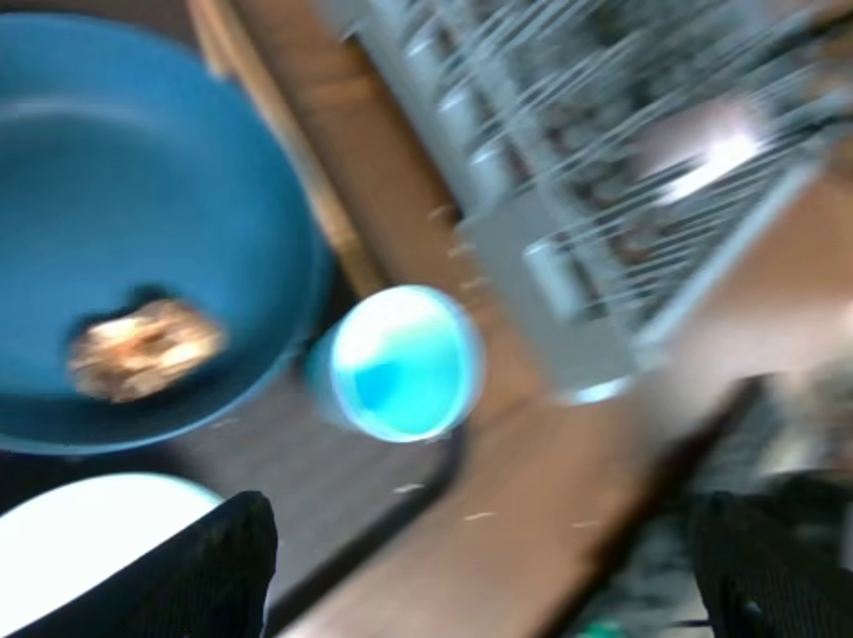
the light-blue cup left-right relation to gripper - left
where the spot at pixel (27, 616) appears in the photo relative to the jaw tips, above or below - below
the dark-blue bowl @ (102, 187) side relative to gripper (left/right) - left
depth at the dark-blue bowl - 30.9 cm
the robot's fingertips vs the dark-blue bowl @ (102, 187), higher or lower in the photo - lower
